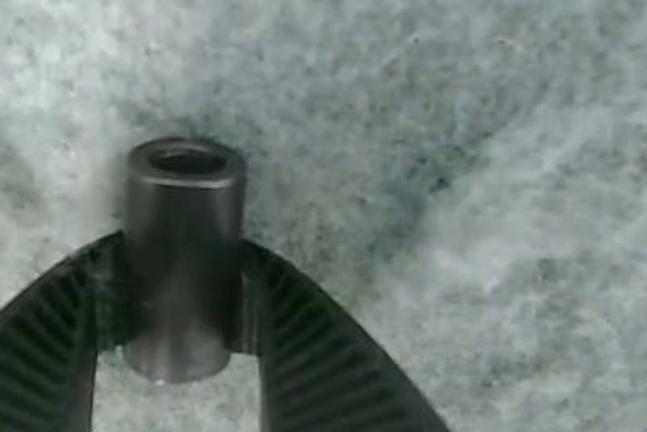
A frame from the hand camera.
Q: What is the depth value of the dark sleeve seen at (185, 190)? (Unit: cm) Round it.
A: 10 centimetres
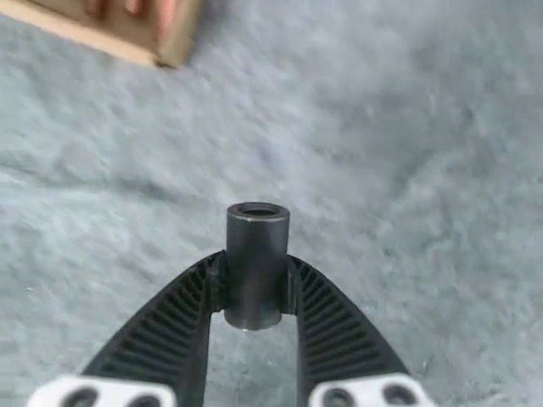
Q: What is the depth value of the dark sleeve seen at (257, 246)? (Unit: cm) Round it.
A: 11 centimetres
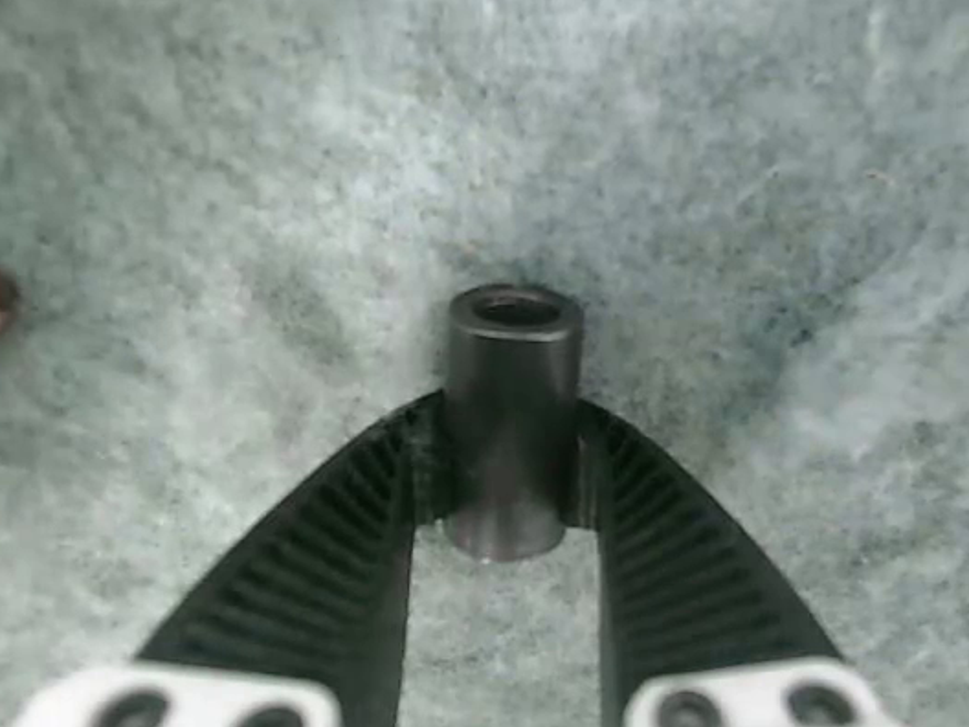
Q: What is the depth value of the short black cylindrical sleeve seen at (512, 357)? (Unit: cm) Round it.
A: 10 centimetres
